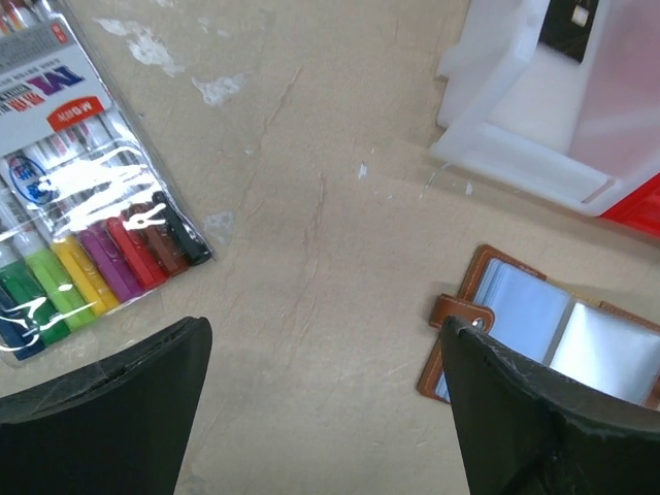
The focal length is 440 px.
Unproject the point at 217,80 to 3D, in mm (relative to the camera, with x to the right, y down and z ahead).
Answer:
(-57, -85, 228)

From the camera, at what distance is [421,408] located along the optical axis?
0.922 feet

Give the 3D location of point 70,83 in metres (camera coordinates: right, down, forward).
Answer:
(-0.114, -0.072, 0.198)

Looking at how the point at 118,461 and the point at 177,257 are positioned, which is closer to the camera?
the point at 118,461

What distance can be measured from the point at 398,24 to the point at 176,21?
0.120m

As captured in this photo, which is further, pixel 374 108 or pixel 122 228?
pixel 374 108

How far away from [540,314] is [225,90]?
0.784 feet

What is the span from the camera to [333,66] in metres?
0.244

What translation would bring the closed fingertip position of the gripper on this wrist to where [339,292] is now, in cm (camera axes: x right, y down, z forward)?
(0.8, 0.0, 11.0)

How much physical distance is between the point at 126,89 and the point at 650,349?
394 mm

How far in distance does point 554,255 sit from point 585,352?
2.87 inches

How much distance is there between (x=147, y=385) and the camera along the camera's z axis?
0.101 m

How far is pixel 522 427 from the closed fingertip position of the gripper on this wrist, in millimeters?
78

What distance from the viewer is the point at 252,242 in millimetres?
241

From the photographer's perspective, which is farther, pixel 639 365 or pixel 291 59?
pixel 639 365

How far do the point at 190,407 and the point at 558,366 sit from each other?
0.853ft

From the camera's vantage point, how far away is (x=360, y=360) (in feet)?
0.872

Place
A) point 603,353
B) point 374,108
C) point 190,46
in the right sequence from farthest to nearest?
point 603,353 > point 374,108 > point 190,46

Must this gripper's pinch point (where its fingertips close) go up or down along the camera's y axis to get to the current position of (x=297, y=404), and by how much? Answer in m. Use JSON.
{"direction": "down", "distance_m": 0.065}

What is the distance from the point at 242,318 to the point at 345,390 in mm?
77

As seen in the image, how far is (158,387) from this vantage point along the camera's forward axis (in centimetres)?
10.7

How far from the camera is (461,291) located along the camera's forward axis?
0.914 feet

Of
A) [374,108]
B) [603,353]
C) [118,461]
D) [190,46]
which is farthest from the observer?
[603,353]

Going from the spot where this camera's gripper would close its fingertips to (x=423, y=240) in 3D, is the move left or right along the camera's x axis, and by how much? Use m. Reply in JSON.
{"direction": "right", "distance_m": 0.059}

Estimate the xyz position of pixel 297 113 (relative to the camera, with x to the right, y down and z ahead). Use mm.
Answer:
(-17, -72, 241)

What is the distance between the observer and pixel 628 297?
12.60 inches

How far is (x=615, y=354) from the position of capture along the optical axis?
31.3 centimetres
